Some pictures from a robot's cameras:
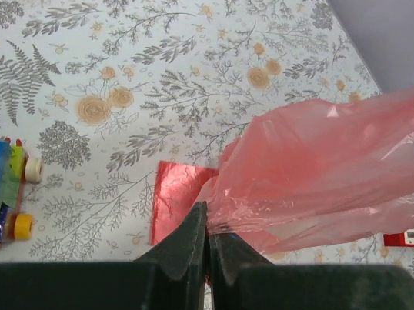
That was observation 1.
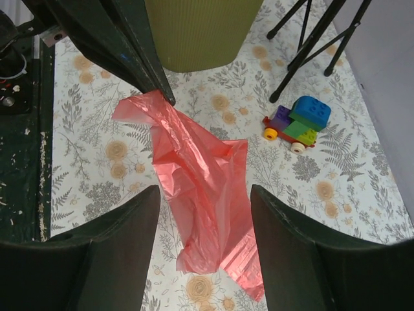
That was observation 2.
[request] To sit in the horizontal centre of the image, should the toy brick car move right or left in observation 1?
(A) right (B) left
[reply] A
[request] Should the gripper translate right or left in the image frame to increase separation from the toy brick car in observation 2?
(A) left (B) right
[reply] A
